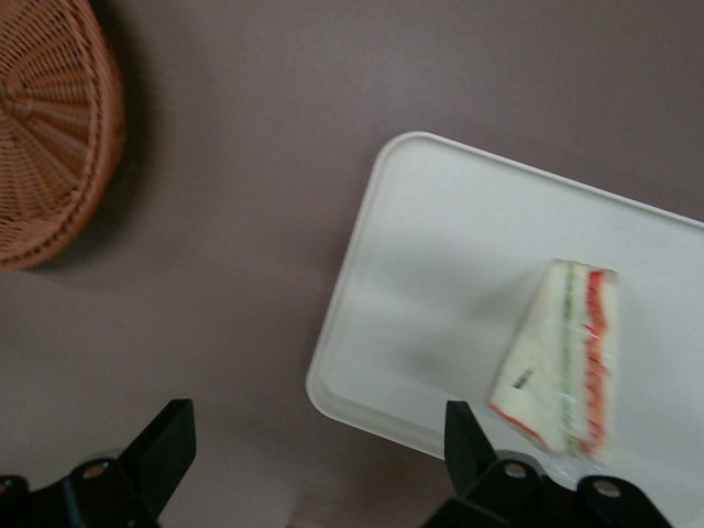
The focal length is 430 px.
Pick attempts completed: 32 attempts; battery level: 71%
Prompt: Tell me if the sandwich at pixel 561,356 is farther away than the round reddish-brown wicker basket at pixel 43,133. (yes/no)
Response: no

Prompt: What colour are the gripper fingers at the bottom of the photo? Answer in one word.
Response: Black

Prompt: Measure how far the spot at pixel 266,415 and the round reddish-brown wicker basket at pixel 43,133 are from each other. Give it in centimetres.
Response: A straight line from the spot at pixel 266,415 to the round reddish-brown wicker basket at pixel 43,133 would be 32.7 centimeters long.

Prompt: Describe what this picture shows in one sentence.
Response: A wrapped wedge-shaped item that looks like a sandwich lies on a tray, with part of a round wicker basket at the upper left and two gripper fingers at the bottom edge.

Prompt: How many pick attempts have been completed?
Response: 32 attempts

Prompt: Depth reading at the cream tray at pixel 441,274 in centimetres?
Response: The cream tray at pixel 441,274 is at a depth of 35.9 centimeters.

